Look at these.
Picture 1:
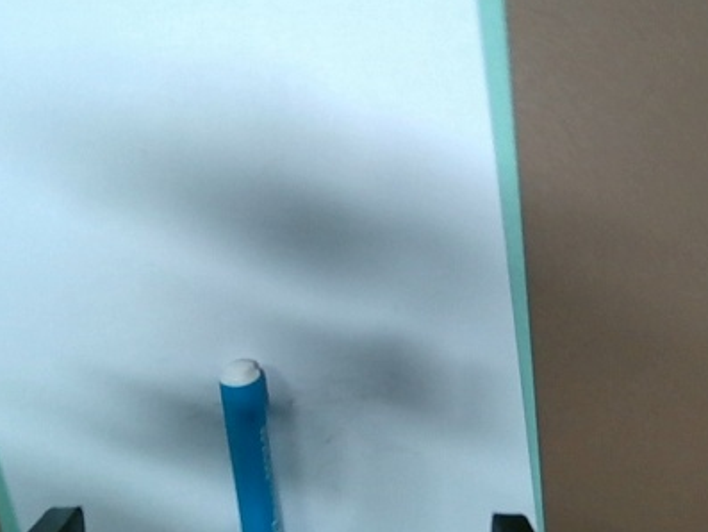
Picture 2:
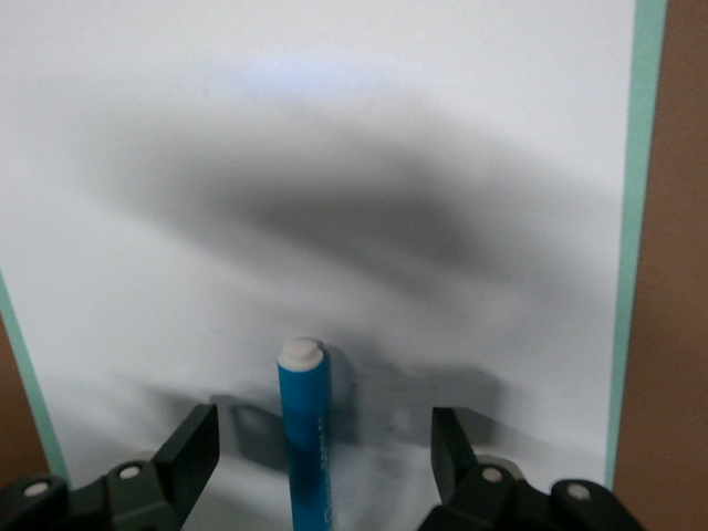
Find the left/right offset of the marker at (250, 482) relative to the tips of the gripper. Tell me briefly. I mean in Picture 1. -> Should be 0.9 in to the left.
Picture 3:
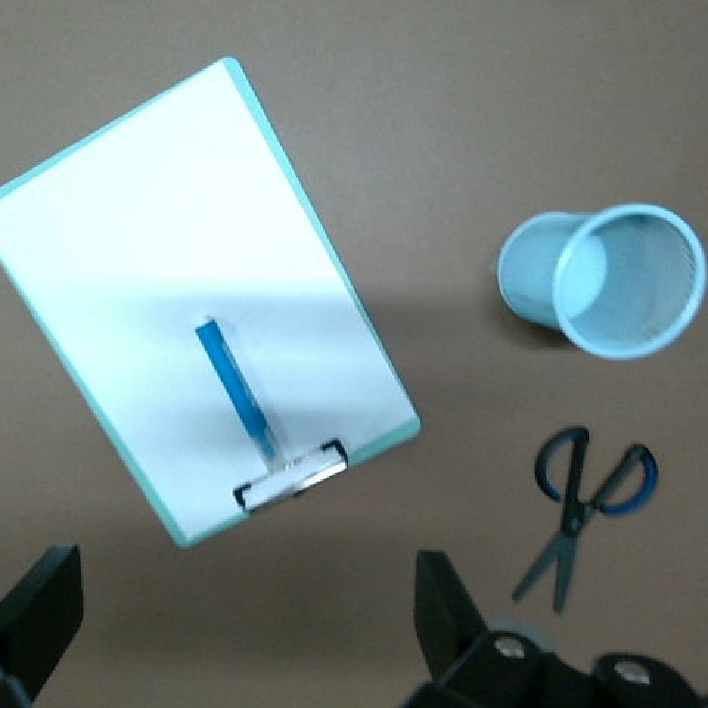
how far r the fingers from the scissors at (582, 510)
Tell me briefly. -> Approximately 15.5 in.
